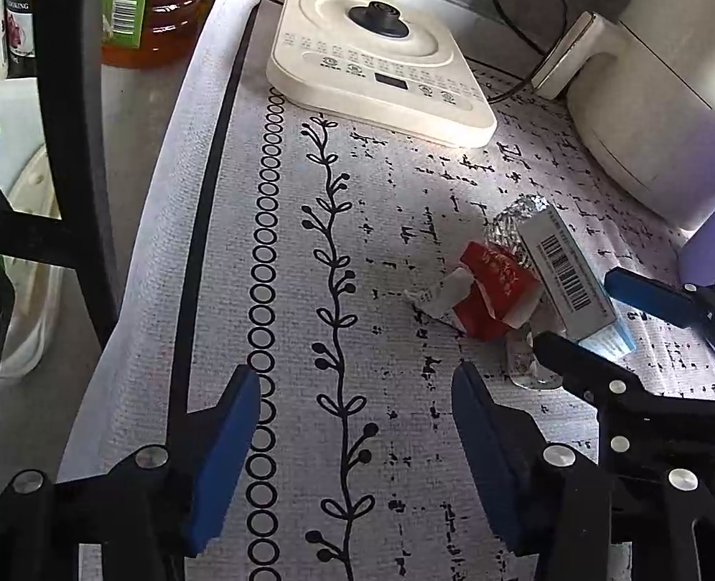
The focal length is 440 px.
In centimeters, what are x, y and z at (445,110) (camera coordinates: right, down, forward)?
(6.1, -12.3, 28.1)

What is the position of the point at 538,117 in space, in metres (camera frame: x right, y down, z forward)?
(0.189, -0.178, 0.408)

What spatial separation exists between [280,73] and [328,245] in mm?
120

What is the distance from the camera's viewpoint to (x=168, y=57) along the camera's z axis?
0.821 ft

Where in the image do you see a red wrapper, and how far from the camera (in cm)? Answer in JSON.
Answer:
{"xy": [491, 289], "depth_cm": 22.3}

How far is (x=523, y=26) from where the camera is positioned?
1.396 ft

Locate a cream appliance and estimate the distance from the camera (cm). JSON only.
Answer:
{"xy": [705, 82], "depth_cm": 26.5}

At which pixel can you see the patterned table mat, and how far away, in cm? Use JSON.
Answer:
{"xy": [354, 519], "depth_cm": 15.1}

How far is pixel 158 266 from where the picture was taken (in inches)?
6.96

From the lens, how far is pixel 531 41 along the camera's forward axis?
0.44 m

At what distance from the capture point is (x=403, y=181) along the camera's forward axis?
26.7 cm

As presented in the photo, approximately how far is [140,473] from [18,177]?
0.16 m

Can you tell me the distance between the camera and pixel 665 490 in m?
0.06

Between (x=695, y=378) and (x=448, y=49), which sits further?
(x=448, y=49)

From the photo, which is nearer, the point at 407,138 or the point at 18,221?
the point at 18,221

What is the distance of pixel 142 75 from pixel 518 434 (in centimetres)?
29.2

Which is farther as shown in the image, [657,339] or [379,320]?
[657,339]

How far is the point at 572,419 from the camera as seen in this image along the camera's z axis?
0.688ft

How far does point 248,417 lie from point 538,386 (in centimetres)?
15.4

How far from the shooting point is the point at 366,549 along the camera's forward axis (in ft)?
0.48
